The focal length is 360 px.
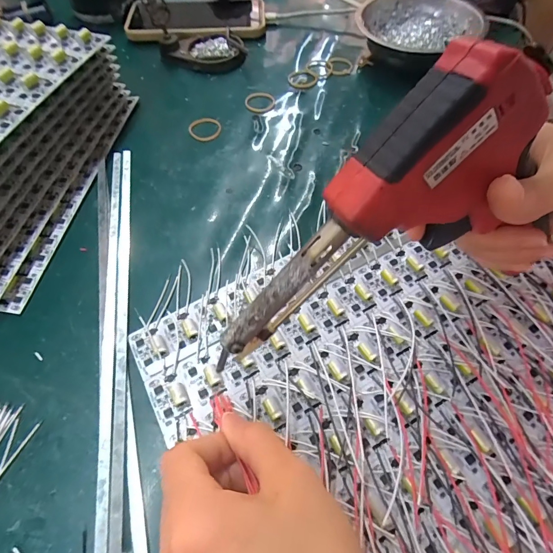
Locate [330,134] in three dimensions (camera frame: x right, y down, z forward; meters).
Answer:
(0.050, -0.132, 0.336)

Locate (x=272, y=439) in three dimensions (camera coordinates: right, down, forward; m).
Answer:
(-0.002, 0.076, 0.168)

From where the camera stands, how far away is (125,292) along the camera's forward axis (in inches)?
10.03

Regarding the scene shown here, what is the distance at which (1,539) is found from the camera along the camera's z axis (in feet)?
0.608

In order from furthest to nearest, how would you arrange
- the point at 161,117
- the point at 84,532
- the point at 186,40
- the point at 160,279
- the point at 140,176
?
the point at 186,40
the point at 161,117
the point at 140,176
the point at 160,279
the point at 84,532

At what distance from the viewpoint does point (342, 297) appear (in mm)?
247

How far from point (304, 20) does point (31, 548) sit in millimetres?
559

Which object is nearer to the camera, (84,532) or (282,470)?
(282,470)

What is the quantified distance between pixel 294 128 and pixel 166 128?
0.128 m

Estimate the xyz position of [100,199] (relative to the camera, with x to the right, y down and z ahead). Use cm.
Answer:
(-14.6, -6.4, 29.8)

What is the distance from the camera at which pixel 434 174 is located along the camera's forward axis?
14.2 cm

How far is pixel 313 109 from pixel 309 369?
25.8 centimetres

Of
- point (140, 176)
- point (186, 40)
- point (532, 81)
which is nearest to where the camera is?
point (532, 81)

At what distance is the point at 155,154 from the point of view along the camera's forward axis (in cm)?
33.2

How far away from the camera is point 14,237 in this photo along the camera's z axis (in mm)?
263

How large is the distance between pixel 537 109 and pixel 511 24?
38.7 cm

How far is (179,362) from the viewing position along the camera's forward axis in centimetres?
22.8

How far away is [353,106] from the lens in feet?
1.168

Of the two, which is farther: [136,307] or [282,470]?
[136,307]

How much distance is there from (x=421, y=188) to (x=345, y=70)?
11.97 inches

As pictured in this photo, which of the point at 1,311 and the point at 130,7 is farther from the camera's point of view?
the point at 130,7

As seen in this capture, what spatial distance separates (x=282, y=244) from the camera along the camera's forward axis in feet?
0.895

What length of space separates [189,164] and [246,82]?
5.48 inches
